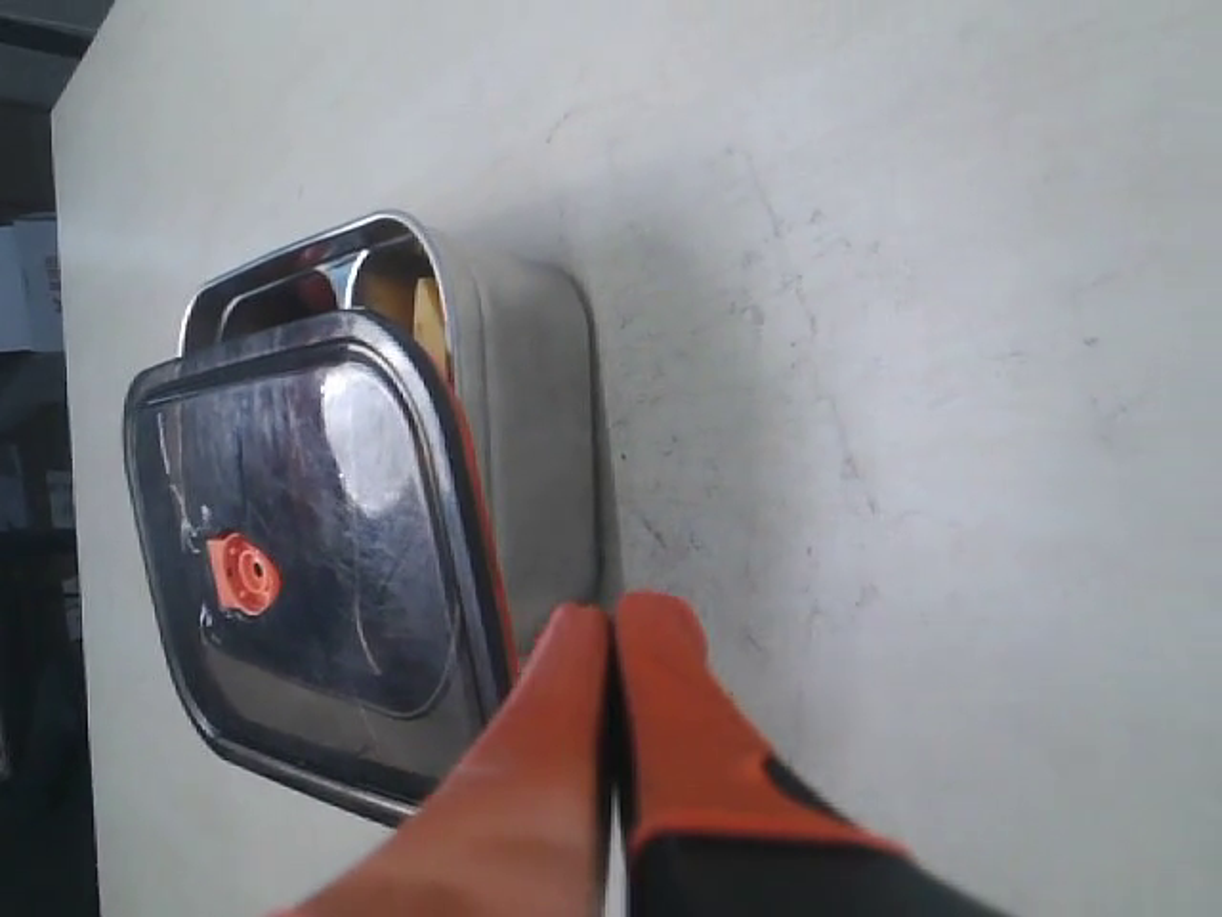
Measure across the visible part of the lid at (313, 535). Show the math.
Actual span ≈ 14.1 cm
Opposite edges: (270, 331), (374, 817)
Span in the image = √((374 − 270)² + (817 − 331)²) = 497 px
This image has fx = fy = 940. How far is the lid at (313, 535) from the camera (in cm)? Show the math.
Depth = focal length × actual span ÷ span in the image = 940 × 14.1 ÷ 497 = 26.7 cm
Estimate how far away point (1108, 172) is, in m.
0.186
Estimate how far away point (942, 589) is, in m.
0.215
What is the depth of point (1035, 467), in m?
0.198
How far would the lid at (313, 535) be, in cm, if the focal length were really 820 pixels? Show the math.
Depth = focal length × actual span ÷ span in the image = 820 × 14.1 ÷ 497 = 23.3 cm
